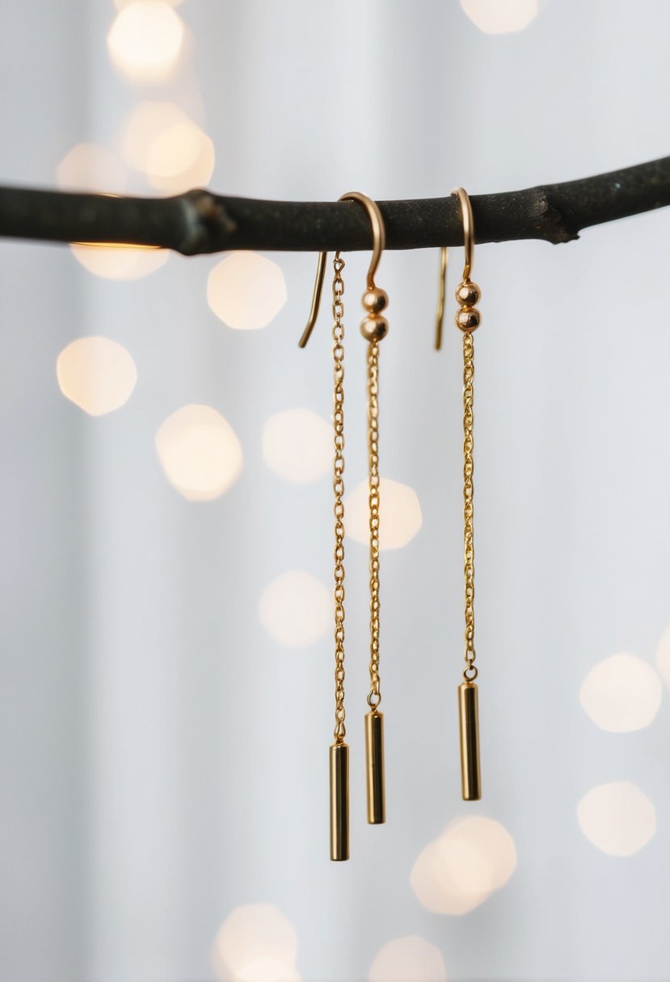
Is the thin gold chain seen at <337, 480> or is the point at <458, 155> the farther one from the camera? Tell me briefly.
Farther: the point at <458, 155>

please estimate depth for the cylindrical gold bar pendant seen at <469, 741>
Tell me briefly.
Roughly 17.1 centimeters.

Compute the depth of the point at <288, 376> in camera coordinates. Tell me briefly.
About 25.6 centimeters.

How far back from the lens is the point at <89, 641>? Answer in a sentence.
The depth is 25.0 centimeters.

How far are the cylindrical gold bar pendant seen at <469, 741> and the thin gold chain seen at <337, 480> from each other? Tell me briefly.
approx 3.7 centimeters

